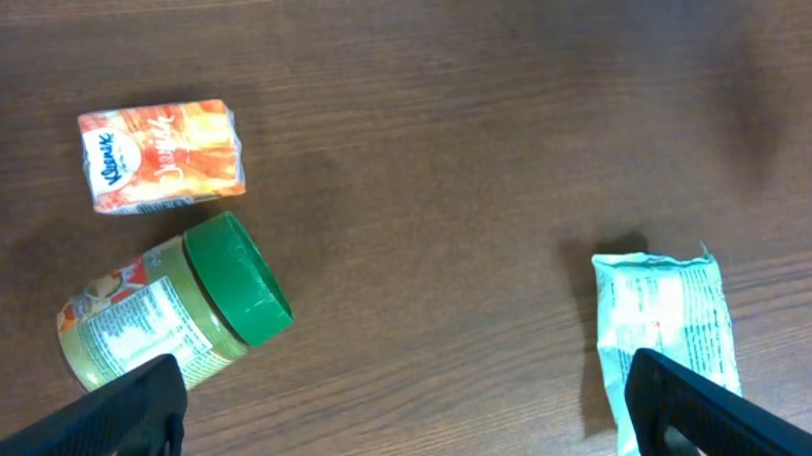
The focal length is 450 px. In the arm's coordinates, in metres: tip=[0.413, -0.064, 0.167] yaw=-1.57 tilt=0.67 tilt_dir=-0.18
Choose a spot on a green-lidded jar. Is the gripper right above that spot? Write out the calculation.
Green-lidded jar: at (190, 302)
Where the gripper would land: (362, 334)
Offset right in the image ≈ -0.077 m
Offset up in the image ≈ 0.015 m
Image right, in the arm's axes = (cos(yaw), sin(yaw)) = (cos(-1.57), sin(-1.57)) = (0.001, -1.000)
Image up, in the arm's axes = (-sin(yaw), cos(yaw)) = (1.000, 0.001)
Move = offset right × image right + offset up × image up = -0.077 × (0.001, -1.000) + 0.015 × (1.000, 0.001) = (0.015, 0.077) m
Goal = tip + move = (0.413, -0.064) + (0.015, 0.077) = (0.428, 0.013) m
Length of the move = √(0.015² + 0.077²) = 0.078 m
Lined up (within 0.02 m)? 0.078 ≥ 0.02, so no
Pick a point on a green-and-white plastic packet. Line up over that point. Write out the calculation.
Green-and-white plastic packet: at (664, 315)
Where the gripper would land: (362, 334)
Offset right in the image ≈ 0.175 m
Offset up in the image ≈ 0.013 m
Image right, in the arm's axes = (cos(yaw), sin(yaw)) = (cos(-1.57), sin(-1.57)) = (0.001, -1.000)
Image up, in the arm's axes = (-sin(yaw), cos(yaw)) = (1.000, 0.001)
Move = offset right × image right + offset up × image up = 0.175 × (0.001, -1.000) + 0.013 × (1.000, 0.001) = (0.013, -0.175) m
Goal = tip + move = (0.413, -0.064) + (0.013, -0.175) = (0.426, -0.239) m
Length of the move = √(0.013² + (-0.175)²) = 0.175 m
Already lined up (within 0.02 m)? 0.175 ≥ 0.02, so no
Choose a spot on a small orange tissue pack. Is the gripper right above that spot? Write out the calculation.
Small orange tissue pack: at (162, 148)
Where the gripper would land: (362, 334)
Offset right in the image ≈ -0.111 m
Offset up in the image ≈ 0.096 m
Image right, in the arm's axes = (cos(yaw), sin(yaw)) = (cos(-1.57), sin(-1.57)) = (0.001, -1.000)
Image up, in the arm's axes = (-sin(yaw), cos(yaw)) = (1.000, 0.001)
Move = offset right × image right + offset up × image up = -0.111 × (0.001, -1.000) + 0.096 × (1.000, 0.001) = (0.096, 0.111) m
Goal = tip + move = (0.413, -0.064) + (0.096, 0.111) = (0.509, 0.047) m
Length of the move = √(0.096² + 0.111²) = 0.147 m
Lined up (within 0.02 m)? 0.147 ≥ 0.02, so no
